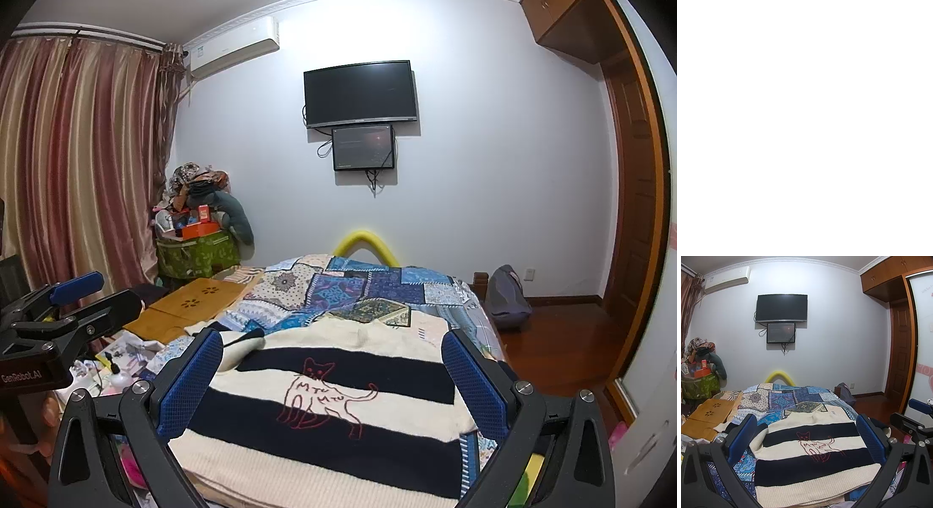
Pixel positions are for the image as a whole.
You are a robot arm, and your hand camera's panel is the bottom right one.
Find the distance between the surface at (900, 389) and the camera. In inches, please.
67.4 inches

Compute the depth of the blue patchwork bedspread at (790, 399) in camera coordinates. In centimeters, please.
90.5 centimeters

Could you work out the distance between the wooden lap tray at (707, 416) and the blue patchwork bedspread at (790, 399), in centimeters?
66.1 centimeters

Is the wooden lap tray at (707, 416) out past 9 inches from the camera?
yes

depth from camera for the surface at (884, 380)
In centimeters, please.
217.7 centimeters

